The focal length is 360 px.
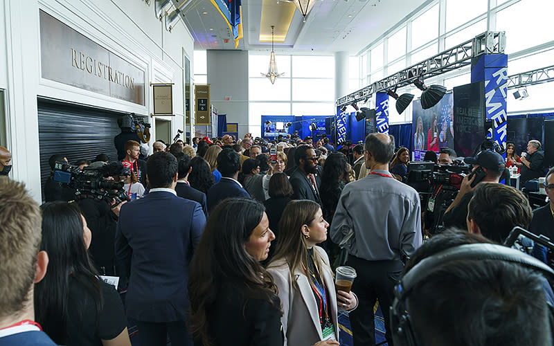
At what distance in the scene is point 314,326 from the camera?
1.61m

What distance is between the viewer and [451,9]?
12.6 meters

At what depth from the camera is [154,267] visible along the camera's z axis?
1.92 meters

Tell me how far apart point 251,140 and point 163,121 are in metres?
2.60

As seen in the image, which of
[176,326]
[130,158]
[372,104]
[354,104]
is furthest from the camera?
[372,104]

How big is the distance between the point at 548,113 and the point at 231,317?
31.2ft

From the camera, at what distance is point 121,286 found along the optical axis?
12.3ft

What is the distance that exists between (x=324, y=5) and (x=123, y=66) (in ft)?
30.5

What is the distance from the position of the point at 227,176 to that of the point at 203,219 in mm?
1307

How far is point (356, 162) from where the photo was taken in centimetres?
559

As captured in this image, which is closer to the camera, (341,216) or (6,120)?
(341,216)

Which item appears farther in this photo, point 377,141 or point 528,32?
point 528,32

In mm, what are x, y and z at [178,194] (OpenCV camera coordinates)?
(-793, 175, 2906)

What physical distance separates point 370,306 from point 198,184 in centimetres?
198

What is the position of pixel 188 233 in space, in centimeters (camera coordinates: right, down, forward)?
(-49, 33, 199)

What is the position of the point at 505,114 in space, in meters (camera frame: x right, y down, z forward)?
(3.80, -0.97, 6.00)

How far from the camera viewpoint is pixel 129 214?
6.48ft

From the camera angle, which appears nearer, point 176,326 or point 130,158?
point 176,326

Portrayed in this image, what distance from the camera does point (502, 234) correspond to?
4.89 ft

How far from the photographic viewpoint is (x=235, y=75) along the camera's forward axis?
68.7 ft

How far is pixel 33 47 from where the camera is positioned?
3566mm

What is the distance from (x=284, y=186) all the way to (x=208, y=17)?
11.7 meters

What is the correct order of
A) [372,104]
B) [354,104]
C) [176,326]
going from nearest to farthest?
[176,326] → [354,104] → [372,104]
